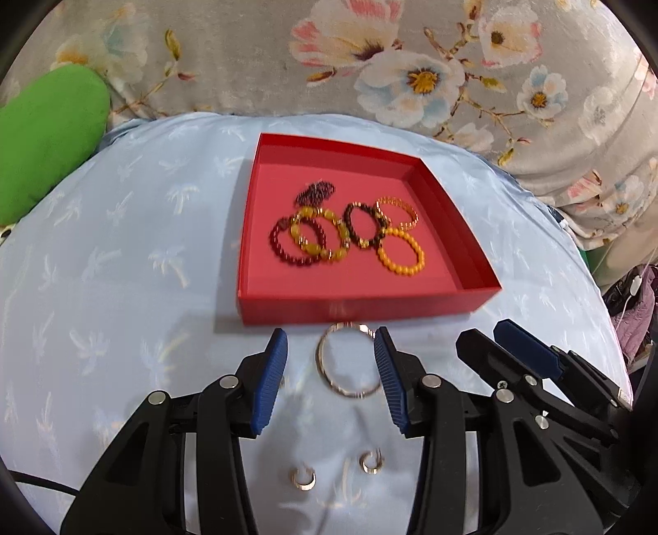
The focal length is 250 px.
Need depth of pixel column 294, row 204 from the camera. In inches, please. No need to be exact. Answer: 11 in
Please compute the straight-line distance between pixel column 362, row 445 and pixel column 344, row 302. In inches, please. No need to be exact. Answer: 4 in
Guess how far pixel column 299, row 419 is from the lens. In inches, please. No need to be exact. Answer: 6 in
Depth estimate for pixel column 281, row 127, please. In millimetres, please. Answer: 365 mm
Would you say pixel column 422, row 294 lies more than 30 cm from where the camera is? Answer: no
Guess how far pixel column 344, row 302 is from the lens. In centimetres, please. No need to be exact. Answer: 17 cm
